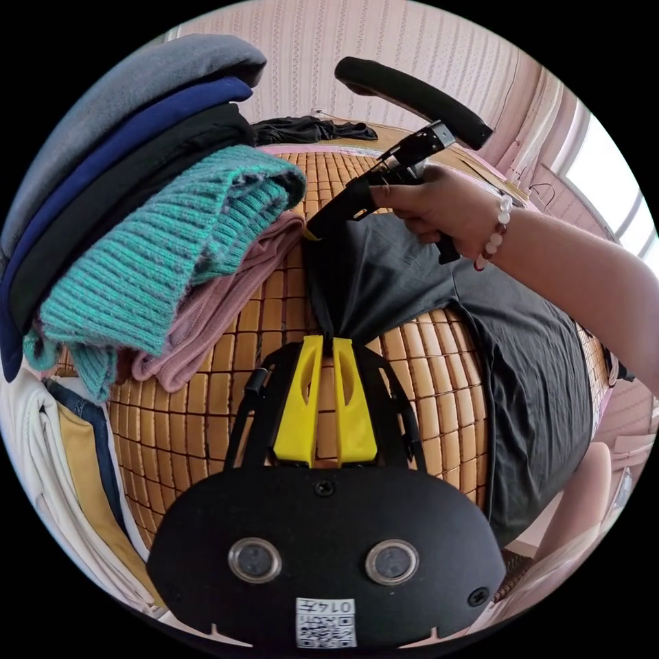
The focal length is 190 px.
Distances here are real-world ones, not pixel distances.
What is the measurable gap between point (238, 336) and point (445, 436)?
0.778 ft

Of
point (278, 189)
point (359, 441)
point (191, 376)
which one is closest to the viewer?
point (359, 441)

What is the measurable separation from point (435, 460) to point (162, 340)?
0.25 m

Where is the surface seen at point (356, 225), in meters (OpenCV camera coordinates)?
(0.032, -0.153, 0.238)

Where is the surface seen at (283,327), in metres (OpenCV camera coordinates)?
(-0.051, -0.010, 0.191)

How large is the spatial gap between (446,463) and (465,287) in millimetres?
228

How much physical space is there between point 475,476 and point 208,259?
32.2 centimetres

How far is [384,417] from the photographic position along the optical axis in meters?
0.07

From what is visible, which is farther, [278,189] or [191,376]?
[191,376]

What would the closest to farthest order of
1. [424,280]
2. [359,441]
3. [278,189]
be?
[359,441]
[278,189]
[424,280]

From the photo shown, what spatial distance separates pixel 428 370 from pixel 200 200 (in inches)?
9.15

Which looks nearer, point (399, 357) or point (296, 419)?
point (296, 419)

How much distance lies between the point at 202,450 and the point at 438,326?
28.5 centimetres

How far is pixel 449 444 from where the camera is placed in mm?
160

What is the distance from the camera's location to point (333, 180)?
31.0 centimetres

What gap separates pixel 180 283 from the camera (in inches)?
3.15

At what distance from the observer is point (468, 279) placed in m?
0.24

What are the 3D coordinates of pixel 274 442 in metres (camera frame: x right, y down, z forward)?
(-0.022, 0.039, 0.063)

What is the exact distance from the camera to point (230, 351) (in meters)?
0.18

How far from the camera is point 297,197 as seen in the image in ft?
0.49

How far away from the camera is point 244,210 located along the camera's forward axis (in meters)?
0.11

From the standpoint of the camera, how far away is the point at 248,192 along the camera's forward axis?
10.0 centimetres
